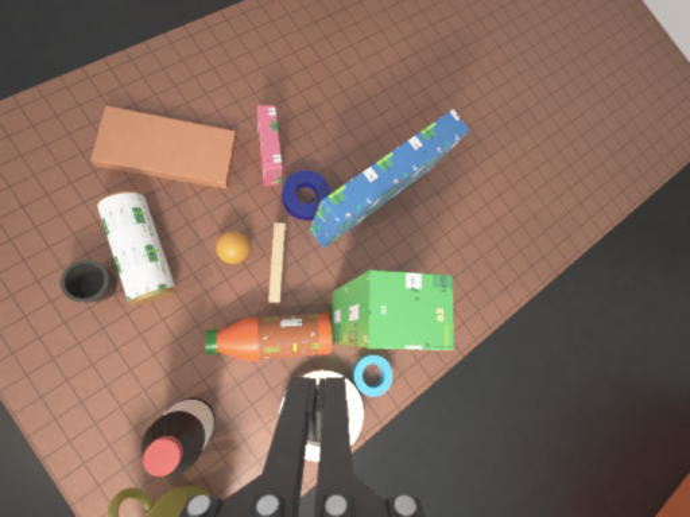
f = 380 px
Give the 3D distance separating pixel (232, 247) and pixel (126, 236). Approx. 5 inches
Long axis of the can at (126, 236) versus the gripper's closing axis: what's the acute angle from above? Approx. 68°
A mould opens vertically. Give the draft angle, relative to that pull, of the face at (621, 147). Approx. 90°
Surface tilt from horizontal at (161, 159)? Approx. 0°
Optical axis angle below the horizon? Approx. 74°
